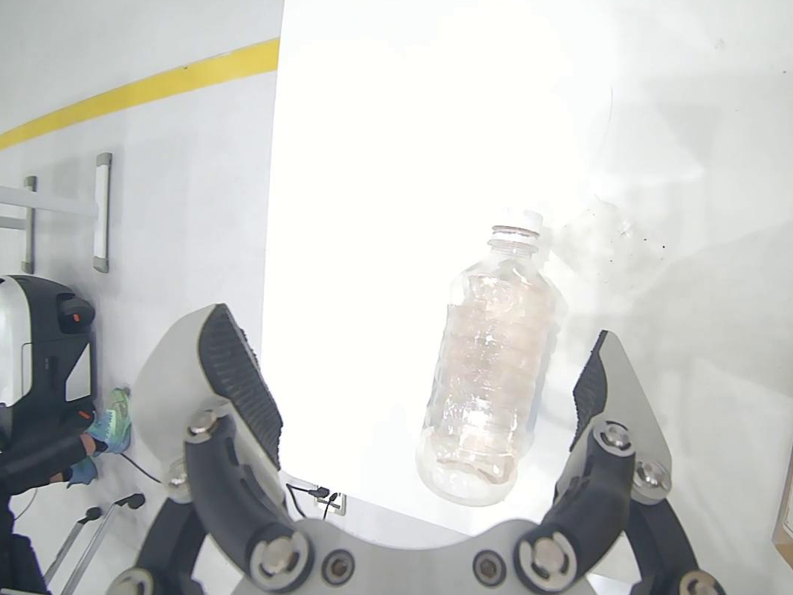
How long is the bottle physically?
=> approx. 18.0 cm
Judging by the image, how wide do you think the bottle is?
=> approx. 6.3 cm
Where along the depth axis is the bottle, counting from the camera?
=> approx. 21.6 cm
